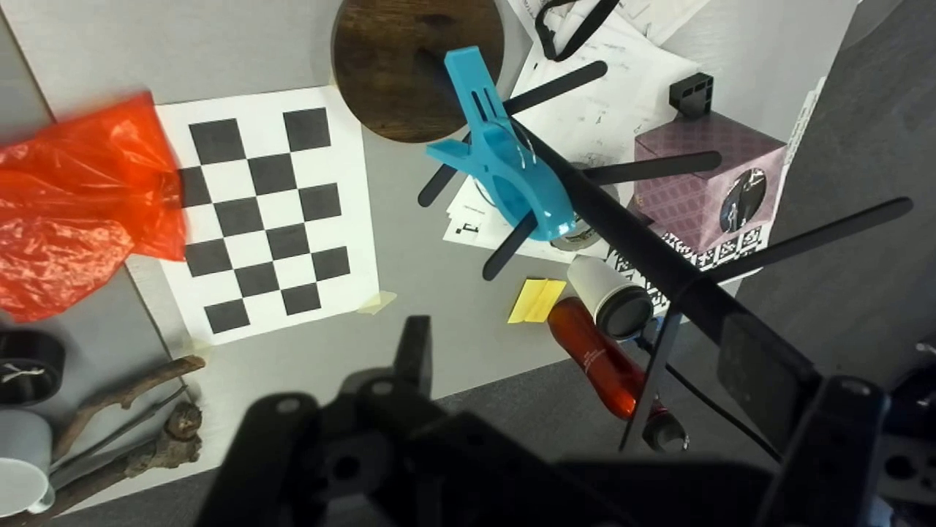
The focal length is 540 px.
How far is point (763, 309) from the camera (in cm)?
259.6
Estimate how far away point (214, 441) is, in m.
0.691
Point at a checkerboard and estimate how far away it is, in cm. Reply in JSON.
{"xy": [268, 212], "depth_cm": 54.5}
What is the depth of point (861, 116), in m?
2.028
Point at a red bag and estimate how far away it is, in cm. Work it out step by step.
Location: (80, 191)
Edge pixels: (47, 127), (105, 280)
Size in the image = sqrt((105 - 47)**2 + (280 - 127)**2) = 164 px
Actual size ~ 13.9 cm
Depth = focal length * actual size / size in the image = 540 * 13.9 / 164 = 45.8 cm
